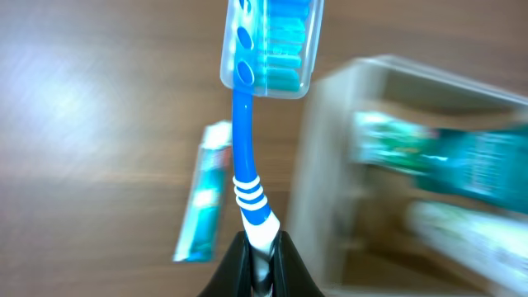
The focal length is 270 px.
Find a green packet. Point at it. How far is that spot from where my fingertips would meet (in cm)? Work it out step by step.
Where the fingertips would meet: pixel (261, 244), depth ≈ 9.5 cm
Green packet: pixel (195, 247), depth ≈ 27.3 cm
Ahead = object depth - fingertip depth = 27.3 - 9.5 = 17.8 cm
Right of the fingertips ≈ -7.0 cm
Down from the fingertips ≈ 6.6 cm
Total distance = sqrt(ahead^2 + right^2 + down^2) = sqrt(17.8^2 + (-7.0)^2 + 6.6^2) = 20.2 cm
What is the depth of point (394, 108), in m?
0.325
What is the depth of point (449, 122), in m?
0.341
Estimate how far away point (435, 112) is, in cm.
32.6
